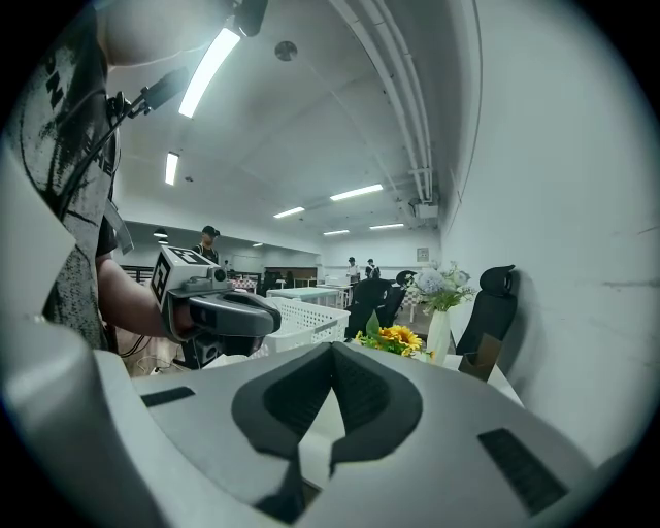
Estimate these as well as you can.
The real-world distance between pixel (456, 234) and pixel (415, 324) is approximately 216 cm.
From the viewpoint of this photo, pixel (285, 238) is 599 cm away.
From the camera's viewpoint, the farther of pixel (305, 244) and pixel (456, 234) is pixel (305, 244).
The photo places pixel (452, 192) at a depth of 219 cm.
